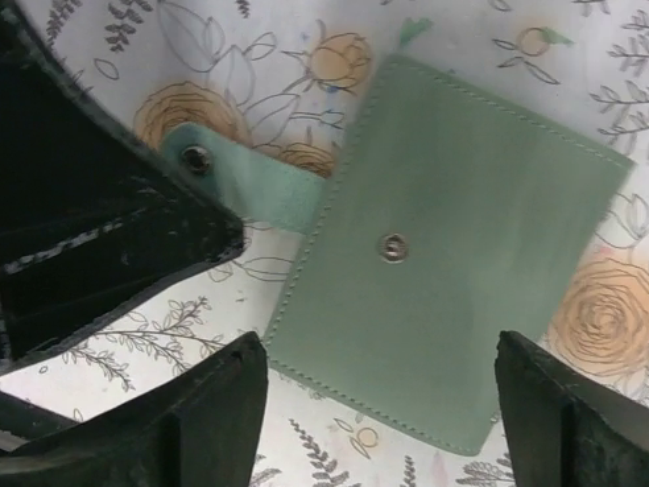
Using the strap at x=268, y=190 as the anchor, say whether the sage-green cover at x=466, y=176 is right or left of it in the image.
1) left 2) right
2)
Would the fingertips stop short of the strap at x=268, y=190 with the gripper advancing 8 cm?
1) No 2) Yes
1)
moving the gripper 9.8 cm forward: do the fingertips end up short of the sage-green cover at x=466, y=176?
1) Yes 2) No
2)
